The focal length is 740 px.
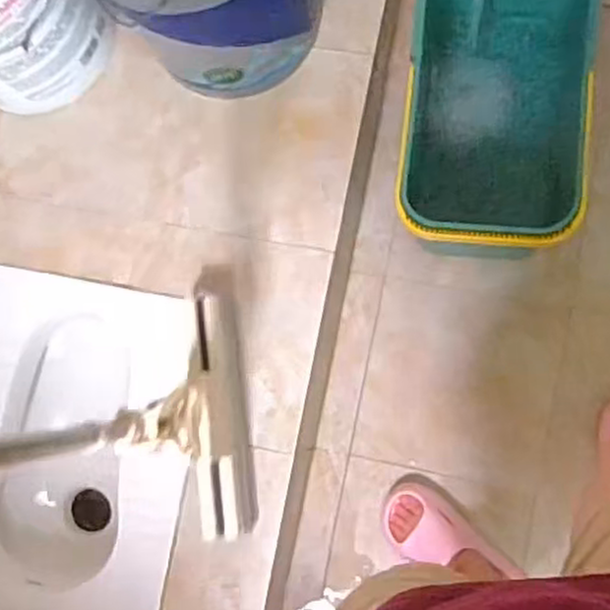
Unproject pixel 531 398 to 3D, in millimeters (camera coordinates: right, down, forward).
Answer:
(355, 149, 1137)

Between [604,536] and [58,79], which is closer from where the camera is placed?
[604,536]

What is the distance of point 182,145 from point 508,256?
0.53m

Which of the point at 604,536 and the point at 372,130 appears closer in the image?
the point at 604,536

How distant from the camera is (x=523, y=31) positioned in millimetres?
1131

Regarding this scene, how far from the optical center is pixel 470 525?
1.11 meters

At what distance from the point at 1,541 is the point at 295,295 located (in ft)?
1.96

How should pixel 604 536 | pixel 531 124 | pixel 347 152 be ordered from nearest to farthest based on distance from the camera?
pixel 604 536 → pixel 347 152 → pixel 531 124

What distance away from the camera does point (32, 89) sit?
106.9 centimetres

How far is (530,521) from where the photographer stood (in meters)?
1.10

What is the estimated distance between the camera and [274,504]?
1.02 metres

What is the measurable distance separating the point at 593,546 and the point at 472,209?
71.5cm

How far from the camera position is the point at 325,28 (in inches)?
42.88

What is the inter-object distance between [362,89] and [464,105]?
0.19 meters

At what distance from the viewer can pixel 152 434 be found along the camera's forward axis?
0.71 m

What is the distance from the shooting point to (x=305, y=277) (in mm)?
1061

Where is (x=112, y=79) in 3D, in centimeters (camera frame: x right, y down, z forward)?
(-29.9, -34.9, 117.5)

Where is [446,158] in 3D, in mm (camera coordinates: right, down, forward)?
(226, -231, 1188)

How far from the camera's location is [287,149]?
1.08 meters

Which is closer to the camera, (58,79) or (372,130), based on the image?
(58,79)

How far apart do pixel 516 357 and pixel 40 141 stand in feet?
2.66

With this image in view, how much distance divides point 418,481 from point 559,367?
0.925 feet

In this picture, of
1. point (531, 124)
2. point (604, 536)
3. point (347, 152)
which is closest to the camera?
point (604, 536)
